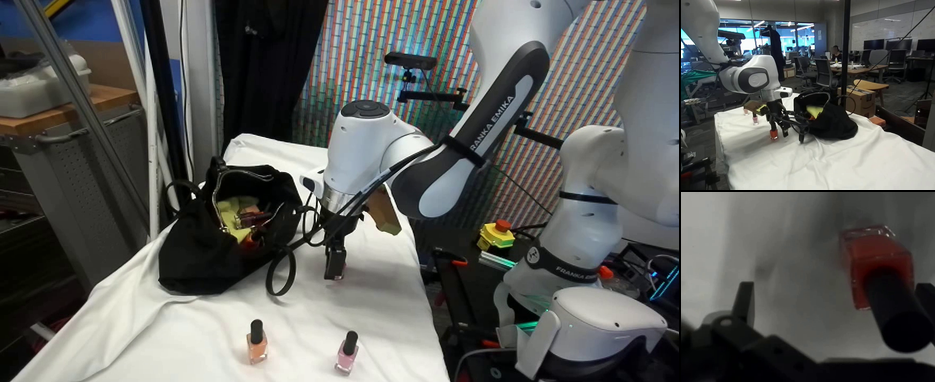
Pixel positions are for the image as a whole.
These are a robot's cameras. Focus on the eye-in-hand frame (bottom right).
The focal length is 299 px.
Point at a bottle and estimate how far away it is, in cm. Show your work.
Position in the image: (877, 261)
Edges: (848, 271), (911, 256)
Size in pixels = √((911 − 848)² + (271 − 256)²) = 65 px
Actual size ≈ 2.8 cm
Depth = focal length × actual size ÷ size in pixels = 299 × 2.8 ÷ 65 = 12.9 cm
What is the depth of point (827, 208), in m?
0.167
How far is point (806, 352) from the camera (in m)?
0.205
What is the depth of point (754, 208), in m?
0.170
